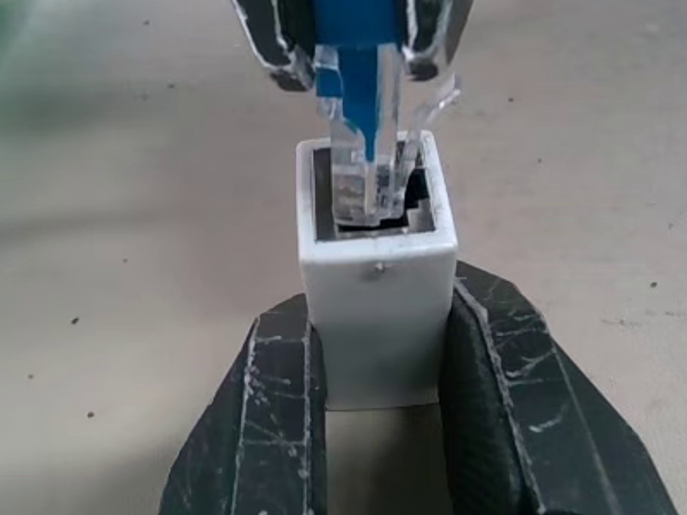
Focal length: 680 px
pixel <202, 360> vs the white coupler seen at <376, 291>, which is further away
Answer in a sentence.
When pixel <202, 360> and the white coupler seen at <376, 291> are compared by camera distance, the farther is pixel <202, 360>.
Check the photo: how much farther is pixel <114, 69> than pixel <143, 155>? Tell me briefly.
The extra depth of pixel <114, 69> over pixel <143, 155> is 2.4 centimeters.
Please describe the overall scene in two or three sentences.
Two dark gripper fingers hold a white, box-shaped part with an opening at its top. Above it, another pair of jaws holds a transparent plug with a blue part, the tip of which is at the opening. The background is a plain, pale surface with a few small dark specks.
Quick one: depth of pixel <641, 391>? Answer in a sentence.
Judging by eye, pixel <641, 391> is 9.5 centimeters from the camera.
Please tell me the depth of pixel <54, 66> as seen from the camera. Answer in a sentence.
Relative to the camera, pixel <54, 66> sits at a depth of 16.5 centimeters.
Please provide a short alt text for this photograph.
A clear plug with a blue part is held at the open top of a white block gripped between dark fingers.
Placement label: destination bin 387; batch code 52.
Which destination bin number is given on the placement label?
Bin 387.
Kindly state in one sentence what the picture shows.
The picture shows a transparent and blue connector at the opening of a white housing, with each part held by a gripper.
